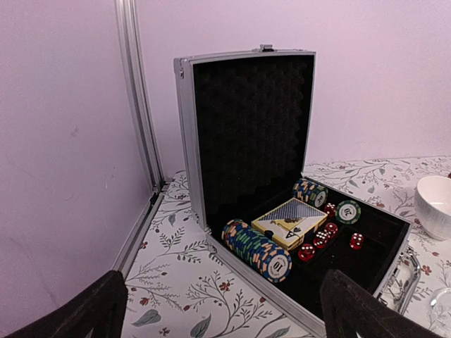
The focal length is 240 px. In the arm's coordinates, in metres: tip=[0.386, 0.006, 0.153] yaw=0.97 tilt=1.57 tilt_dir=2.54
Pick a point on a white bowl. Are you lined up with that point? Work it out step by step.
White bowl: pixel (430, 209)
Where the gripper would land if it went straight down: below the picture
Error right in the picture ≈ 0.265 m
Error up in the picture ≈ 0.125 m
Picture right, in the arm's axes = (cos(yaw), sin(yaw)) = (cos(0.97), sin(0.97)) = (0.565, 0.825)
Picture up, in the arm's axes = (-sin(yaw), cos(yaw)) = (-0.825, 0.565)
Move = error right × picture right + error up × picture up = 0.265 × (0.565, 0.825) + 0.125 × (-0.825, 0.565) = (0.047, 0.289) m
Target = tip + move = (0.386, 0.006) + (0.047, 0.289) = (0.433, 0.295) m
Distance to move = √(0.047² + 0.289²) = 0.293 m
Lined up (within 0.02 m)? 0.293 ≥ 0.02, so no
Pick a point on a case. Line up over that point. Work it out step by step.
Case: pixel (244, 101)
Where the gripper would land if it went straight down: below the picture
Error right in the picture ≈ 0.025 m
Error up in the picture ≈ 0.198 m
Picture right, in the arm's axes = (cos(yaw), sin(yaw)) = (cos(0.97), sin(0.97)) = (0.565, 0.825)
Picture up, in the arm's axes = (-sin(yaw), cos(yaw)) = (-0.825, 0.565)
Move = error right × picture right + error up × picture up = 0.025 × (0.565, 0.825) + 0.198 × (-0.825, 0.565) = (-0.149, 0.132) m
Target = tip + move = (0.386, 0.006) + (-0.149, 0.132) = (0.237, 0.138) m
Distance to move = √((-0.149)² + 0.132²) = 0.199 m
Already lined up (within 0.02 m)? 0.199 ≥ 0.02, so no
